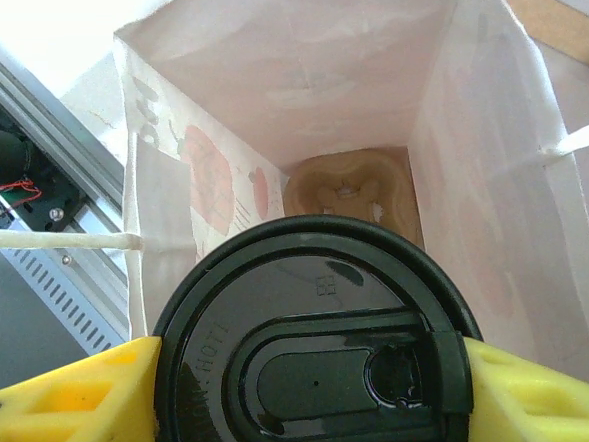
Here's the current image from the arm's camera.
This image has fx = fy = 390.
**So how far away from us is point (583, 98) in this picture? Tell me briefly.**
From the viewpoint of this photo, point (583, 98) is 335 mm away.

**From the camera, how far is point (32, 283)? Tell me briefly.**
Along the camera's viewing axis, point (32, 283) is 438 mm out.

**Of point (513, 5) and point (403, 273), which one is farther from the camera? Tell me briefly.**
Looking at point (403, 273) and point (513, 5), the one further back is point (513, 5).

**So is point (464, 350) further from the camera than 180 mm, would you say?**
No

